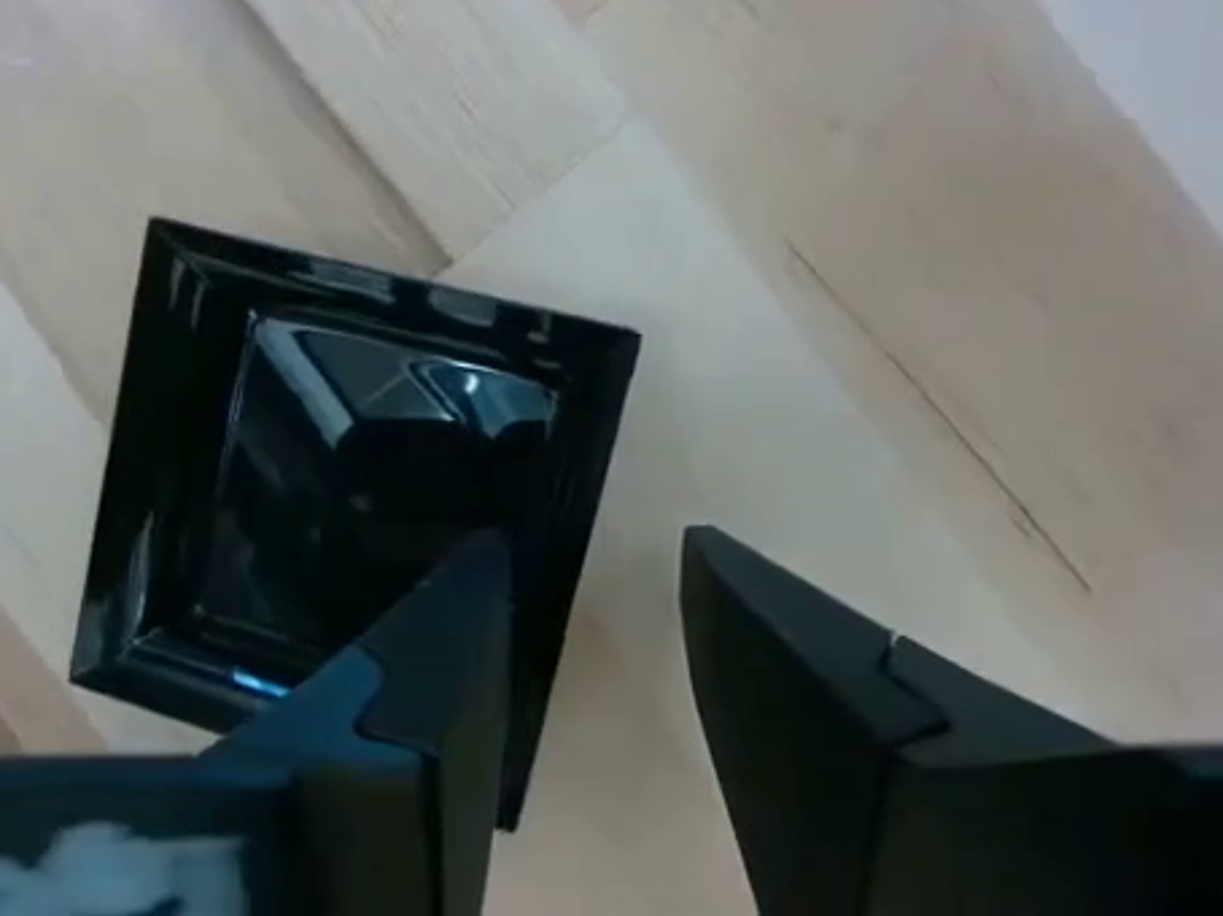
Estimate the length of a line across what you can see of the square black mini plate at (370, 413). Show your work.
Actual span ≈ 6.3 cm
Edges: (107, 460), (578, 578)
Span in pixels = √((578 − 107)² + (578 − 460)²) = 486 px
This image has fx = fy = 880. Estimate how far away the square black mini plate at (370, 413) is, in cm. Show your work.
Distance from the camera = focal length × actual span / span in pixels = 880 × 6.3 / 486 = 11.4 cm
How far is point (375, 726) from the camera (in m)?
0.060
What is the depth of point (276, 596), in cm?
11.9
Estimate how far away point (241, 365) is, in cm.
11.8
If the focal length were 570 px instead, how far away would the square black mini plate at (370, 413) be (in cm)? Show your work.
Distance from the camera = focal length × actual span / span in pixels = 570 × 6.3 / 486 = 7.4 cm
